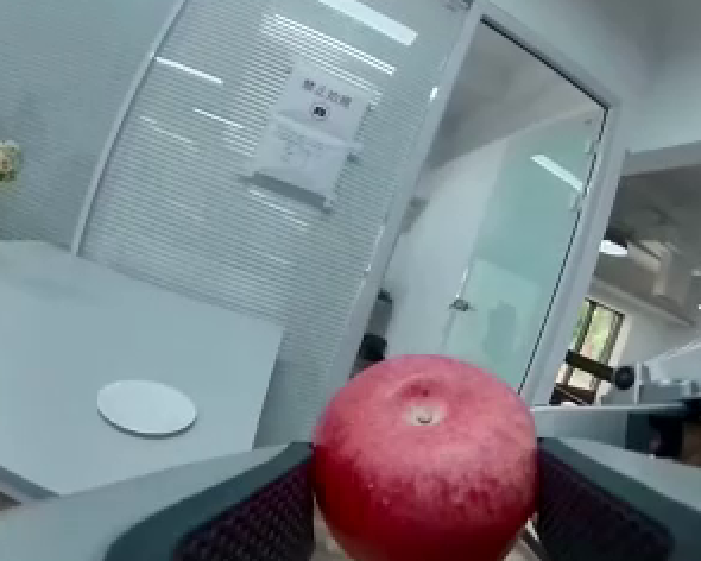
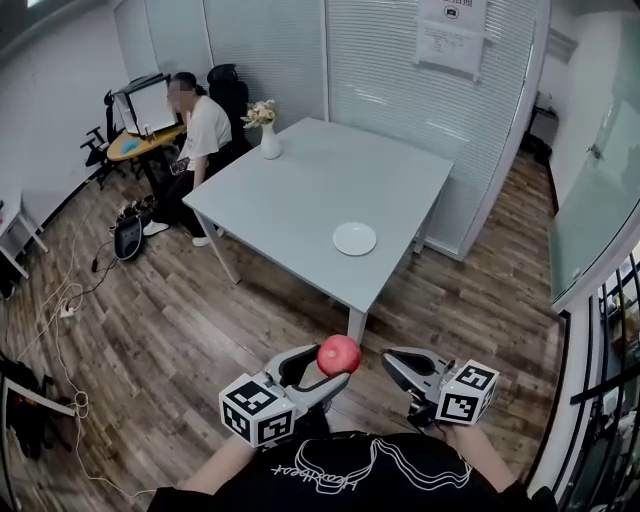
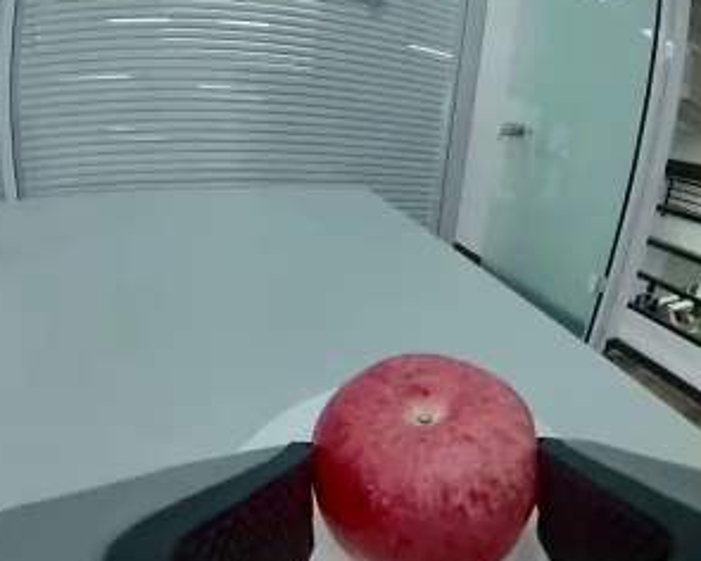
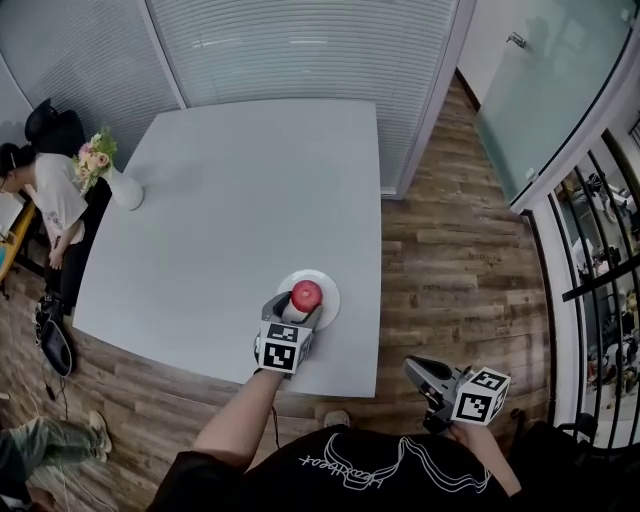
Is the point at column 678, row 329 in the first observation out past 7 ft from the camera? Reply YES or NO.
YES
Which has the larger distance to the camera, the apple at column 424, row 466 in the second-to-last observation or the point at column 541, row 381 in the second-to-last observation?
The point at column 541, row 381 in the second-to-last observation
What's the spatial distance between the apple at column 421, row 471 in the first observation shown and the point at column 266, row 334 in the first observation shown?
About 3.9 ft
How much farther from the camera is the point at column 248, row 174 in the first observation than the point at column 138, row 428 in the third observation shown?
3.9 ft
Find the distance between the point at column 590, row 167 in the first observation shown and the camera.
About 5.3 ft
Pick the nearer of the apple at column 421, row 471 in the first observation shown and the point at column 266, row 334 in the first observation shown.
The apple at column 421, row 471 in the first observation shown
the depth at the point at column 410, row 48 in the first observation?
About 4.5 ft
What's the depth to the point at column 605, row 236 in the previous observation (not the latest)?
About 4.5 ft
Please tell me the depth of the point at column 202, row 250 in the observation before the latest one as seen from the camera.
About 1.4 ft
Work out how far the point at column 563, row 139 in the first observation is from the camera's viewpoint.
About 5.8 ft
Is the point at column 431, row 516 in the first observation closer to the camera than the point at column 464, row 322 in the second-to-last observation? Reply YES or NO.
YES
